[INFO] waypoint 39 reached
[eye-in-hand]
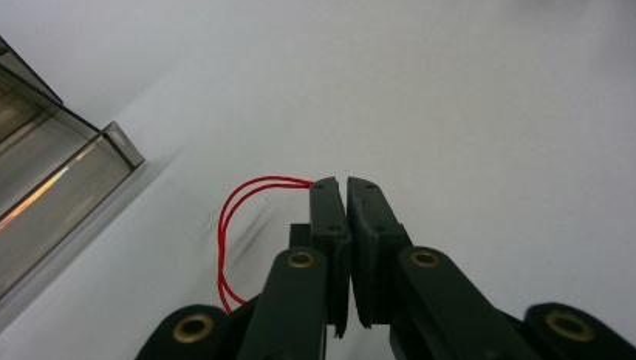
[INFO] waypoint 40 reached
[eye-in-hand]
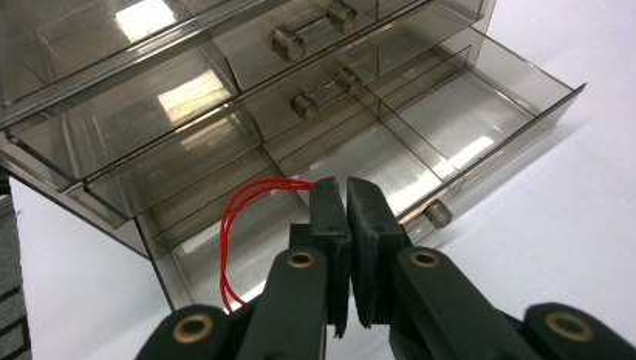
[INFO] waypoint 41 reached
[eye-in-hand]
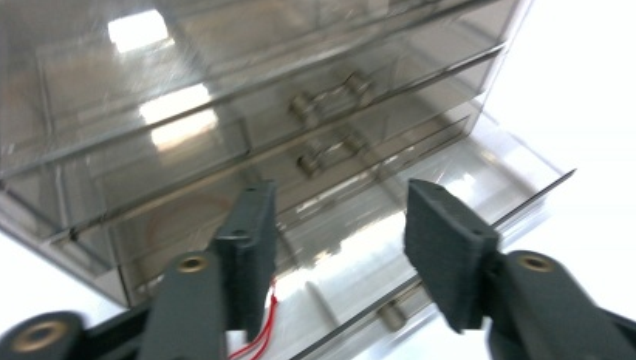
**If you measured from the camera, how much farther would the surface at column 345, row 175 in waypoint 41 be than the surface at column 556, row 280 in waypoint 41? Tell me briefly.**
Approximately 15.1 centimeters.

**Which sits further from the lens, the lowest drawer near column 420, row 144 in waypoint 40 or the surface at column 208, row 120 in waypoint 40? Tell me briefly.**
The lowest drawer near column 420, row 144 in waypoint 40.

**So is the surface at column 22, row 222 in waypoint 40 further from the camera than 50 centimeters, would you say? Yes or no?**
no

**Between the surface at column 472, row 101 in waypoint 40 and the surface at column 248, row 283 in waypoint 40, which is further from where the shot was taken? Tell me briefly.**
The surface at column 472, row 101 in waypoint 40.

